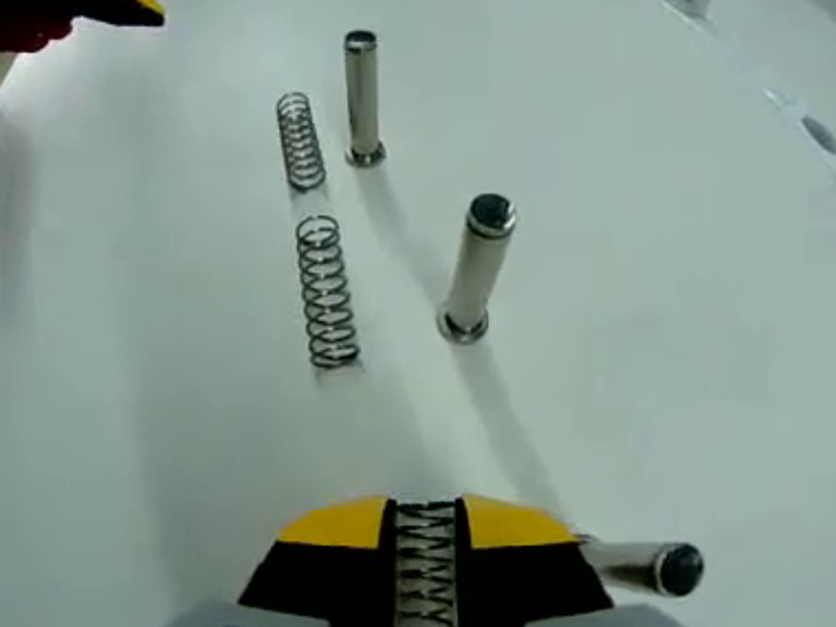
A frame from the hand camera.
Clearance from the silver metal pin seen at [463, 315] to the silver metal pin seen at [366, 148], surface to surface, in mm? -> 74
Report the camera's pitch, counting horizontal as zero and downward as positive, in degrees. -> 63
